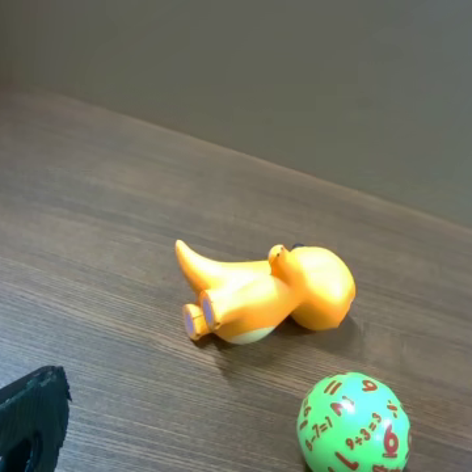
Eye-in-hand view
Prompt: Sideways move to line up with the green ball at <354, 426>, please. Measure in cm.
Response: Close to 4.2 centimetres right.

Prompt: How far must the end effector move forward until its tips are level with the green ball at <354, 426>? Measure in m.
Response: About 0.087 metres, forward only.

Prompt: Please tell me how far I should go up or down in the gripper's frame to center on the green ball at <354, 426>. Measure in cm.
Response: You'd move 11.7 centimetres down.

